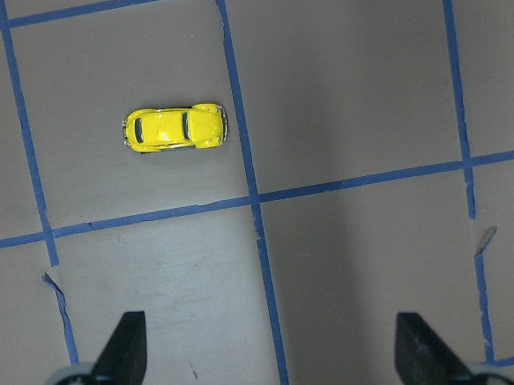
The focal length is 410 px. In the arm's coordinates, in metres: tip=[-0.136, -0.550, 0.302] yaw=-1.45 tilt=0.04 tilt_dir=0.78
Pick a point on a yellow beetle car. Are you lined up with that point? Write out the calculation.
Yellow beetle car: pixel (150, 129)
Spot straight below the gripper: (253, 205)
Gap right in the picture: about -0.108 m
Gap up in the picture: about 0.086 m
Picture right, in the arm's axes = (cos(yaw), sin(yaw)) = (cos(-1.45), sin(-1.45)) = (0.121, -0.993)
Picture up, in the arm's axes = (-sin(yaw), cos(yaw)) = (0.993, 0.121)
Move = gap right * picture right + gap up * picture up = -0.108 * (0.121, -0.993) + 0.086 * (0.993, 0.121) = (0.072, 0.118) m
Target = tip + move = (-0.136, -0.550) + (0.072, 0.118) = (-0.064, -0.432) m
Distance to move = sqrt(0.072^2 + 0.118^2) = 0.138 m
Lined up (within 0.02 m)? 0.138 >= 0.02, so no
